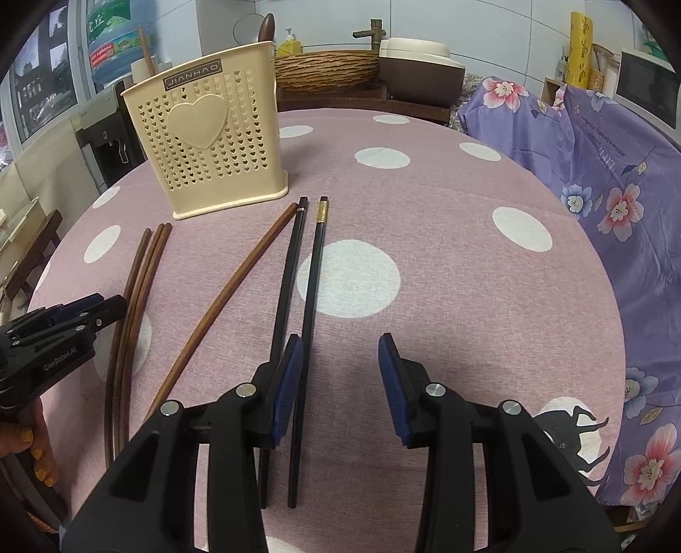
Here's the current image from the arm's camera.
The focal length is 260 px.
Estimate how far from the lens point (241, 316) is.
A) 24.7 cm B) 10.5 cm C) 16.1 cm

C)

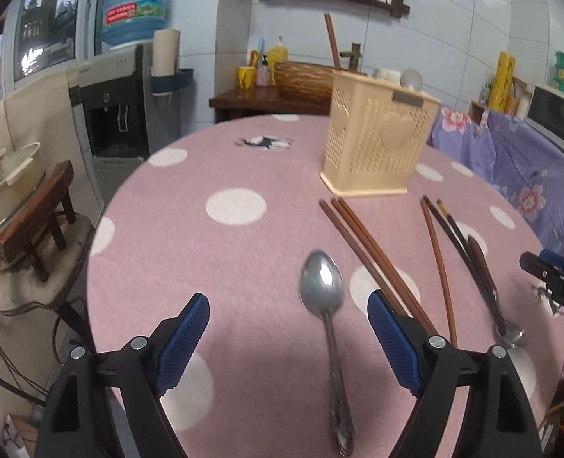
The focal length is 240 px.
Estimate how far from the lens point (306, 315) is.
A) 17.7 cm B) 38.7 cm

A)

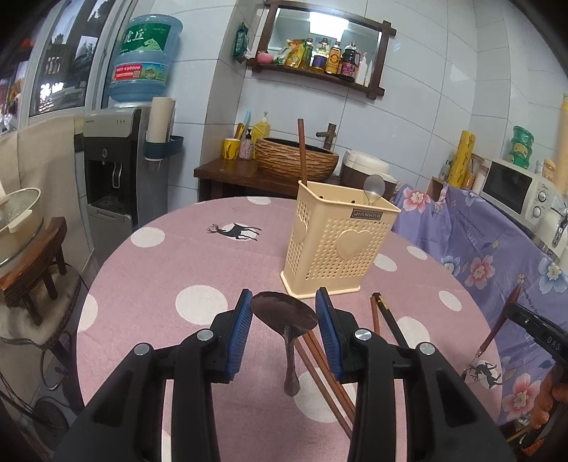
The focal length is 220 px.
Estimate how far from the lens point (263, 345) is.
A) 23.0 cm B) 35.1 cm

A)

